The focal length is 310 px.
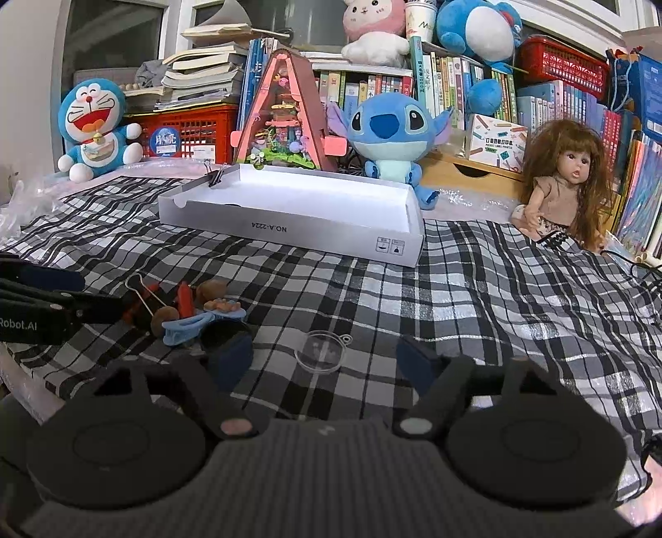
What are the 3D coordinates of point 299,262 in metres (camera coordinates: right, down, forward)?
(-0.025, -0.001, 0.277)

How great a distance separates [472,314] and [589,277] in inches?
9.90

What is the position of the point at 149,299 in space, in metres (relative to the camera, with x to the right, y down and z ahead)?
(-0.127, 0.026, 0.194)

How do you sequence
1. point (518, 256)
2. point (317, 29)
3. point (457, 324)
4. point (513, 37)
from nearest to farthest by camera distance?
point (457, 324)
point (518, 256)
point (513, 37)
point (317, 29)

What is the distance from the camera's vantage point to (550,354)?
188mm

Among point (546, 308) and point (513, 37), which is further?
point (513, 37)

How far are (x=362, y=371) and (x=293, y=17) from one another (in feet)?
3.19

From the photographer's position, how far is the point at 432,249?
13.24 inches

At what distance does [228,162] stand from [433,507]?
2.224ft

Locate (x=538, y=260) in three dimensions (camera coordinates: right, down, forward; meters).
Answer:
(0.267, -0.004, 0.325)

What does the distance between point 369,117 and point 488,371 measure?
44.9 cm

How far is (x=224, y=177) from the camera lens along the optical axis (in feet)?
1.51

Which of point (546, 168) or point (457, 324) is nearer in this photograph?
point (457, 324)

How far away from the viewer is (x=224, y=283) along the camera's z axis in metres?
0.22

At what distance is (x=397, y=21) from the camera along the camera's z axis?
1.676 feet

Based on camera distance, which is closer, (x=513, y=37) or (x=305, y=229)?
(x=305, y=229)

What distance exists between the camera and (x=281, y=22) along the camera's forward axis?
722 mm

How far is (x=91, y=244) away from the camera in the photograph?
0.882ft

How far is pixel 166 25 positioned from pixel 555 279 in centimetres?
114.1

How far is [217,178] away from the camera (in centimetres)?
43.5

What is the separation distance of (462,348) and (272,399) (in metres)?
0.13

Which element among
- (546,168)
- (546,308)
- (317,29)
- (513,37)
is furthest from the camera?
(317,29)

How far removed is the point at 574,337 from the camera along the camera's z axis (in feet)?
0.64
